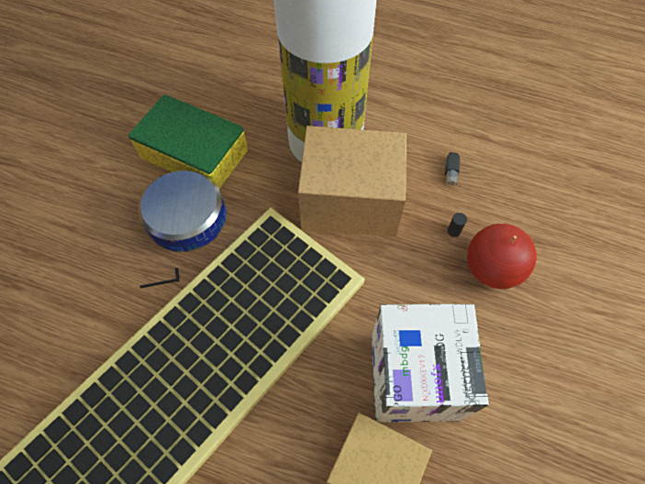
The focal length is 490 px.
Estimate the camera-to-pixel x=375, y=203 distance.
Roughly 468mm.

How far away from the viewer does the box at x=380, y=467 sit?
That's 387mm.

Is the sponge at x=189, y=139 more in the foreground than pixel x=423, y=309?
no

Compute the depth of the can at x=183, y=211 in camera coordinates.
It's roughly 501mm from the lens.

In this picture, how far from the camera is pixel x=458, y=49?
It's about 657mm away.

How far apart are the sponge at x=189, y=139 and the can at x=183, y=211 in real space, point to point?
Best guess: 88mm.

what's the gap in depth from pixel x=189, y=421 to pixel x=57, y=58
The gap is 229mm.

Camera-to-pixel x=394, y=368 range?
It's about 370mm away.

